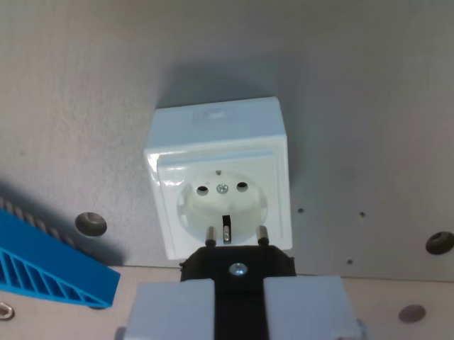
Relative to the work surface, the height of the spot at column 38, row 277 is 0.029m.
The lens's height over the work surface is 0.204m.
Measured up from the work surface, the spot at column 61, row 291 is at 0.030m.
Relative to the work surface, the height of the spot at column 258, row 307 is 0.131m.
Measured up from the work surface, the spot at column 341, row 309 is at 0.135m.
